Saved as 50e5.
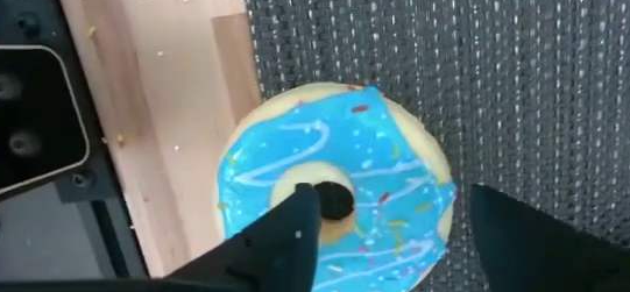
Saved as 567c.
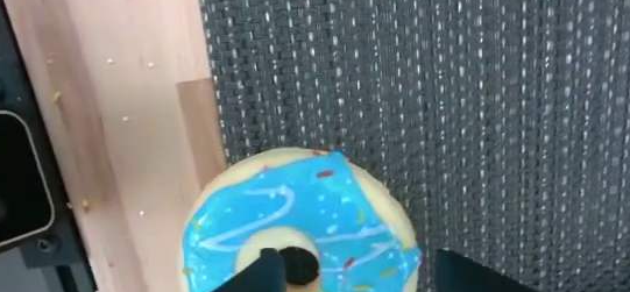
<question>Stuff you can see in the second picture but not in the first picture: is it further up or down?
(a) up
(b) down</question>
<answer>a</answer>
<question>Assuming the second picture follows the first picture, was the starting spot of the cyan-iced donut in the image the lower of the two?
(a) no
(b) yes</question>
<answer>a</answer>
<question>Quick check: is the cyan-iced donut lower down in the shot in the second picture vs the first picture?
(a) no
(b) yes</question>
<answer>b</answer>
